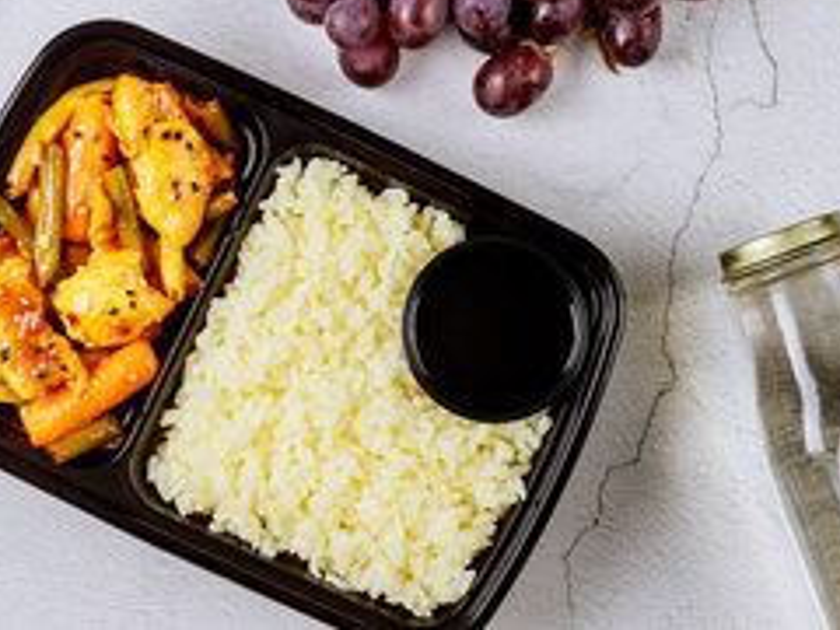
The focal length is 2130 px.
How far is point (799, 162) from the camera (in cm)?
86.2
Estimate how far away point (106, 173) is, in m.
0.813
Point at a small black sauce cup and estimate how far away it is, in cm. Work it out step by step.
Position in the image: (495, 330)
Edge pixels: (414, 288), (579, 372)
Apparent size = √((579 - 414)² + (372 - 288)²) = 185 px
Actual size ≈ 6.9 cm
Distance = focal length × actual size / apparent size = 2130 × 6.9 / 185 = 79.4 cm
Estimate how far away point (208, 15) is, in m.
0.869
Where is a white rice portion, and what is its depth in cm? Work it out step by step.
Position in the image: (337, 404)
Edge pixels: (278, 173), (397, 603)
Apparent size = √((397 - 278)² + (603 - 173)²) = 446 px
Actual size ≈ 16.8 cm
Distance = focal length × actual size / apparent size = 2130 × 16.8 / 446 = 80.2 cm
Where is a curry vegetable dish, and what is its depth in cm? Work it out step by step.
Position in the image: (92, 257)
Edge pixels: (26, 432), (169, 85)
Apparent size = √((169 - 26)² + (432 - 85)²) = 375 px
Actual size ≈ 14.2 cm
Distance = focal length × actual size / apparent size = 2130 × 14.2 / 375 = 80.7 cm
